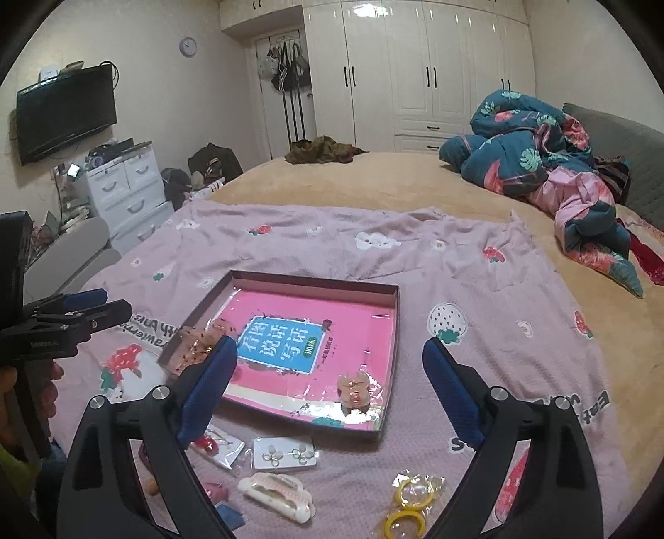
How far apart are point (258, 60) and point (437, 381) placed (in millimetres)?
3715

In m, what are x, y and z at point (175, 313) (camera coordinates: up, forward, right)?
(-0.076, 0.404, -0.285)

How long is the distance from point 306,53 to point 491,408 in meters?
3.503

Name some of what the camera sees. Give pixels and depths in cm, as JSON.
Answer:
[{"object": "pearl clip", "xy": [352, 387], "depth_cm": 26.1}]

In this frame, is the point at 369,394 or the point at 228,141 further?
the point at 228,141

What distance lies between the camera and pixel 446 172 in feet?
3.589

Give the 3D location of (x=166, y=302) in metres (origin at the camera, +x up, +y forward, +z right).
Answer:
(-0.060, 0.429, -0.324)

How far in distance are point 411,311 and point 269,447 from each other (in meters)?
0.271

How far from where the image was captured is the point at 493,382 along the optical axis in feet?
0.819

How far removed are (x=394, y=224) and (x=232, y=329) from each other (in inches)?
16.30

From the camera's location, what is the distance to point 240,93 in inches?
97.41

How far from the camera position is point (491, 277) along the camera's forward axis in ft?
1.303

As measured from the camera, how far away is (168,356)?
0.302 metres

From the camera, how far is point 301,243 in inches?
21.75

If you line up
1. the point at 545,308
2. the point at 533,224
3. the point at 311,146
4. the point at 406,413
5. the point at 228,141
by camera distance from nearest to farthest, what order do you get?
the point at 406,413, the point at 545,308, the point at 533,224, the point at 311,146, the point at 228,141

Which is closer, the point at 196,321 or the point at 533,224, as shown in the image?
the point at 196,321

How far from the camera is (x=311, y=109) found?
2.733 meters

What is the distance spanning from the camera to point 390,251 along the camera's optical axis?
50.4 cm
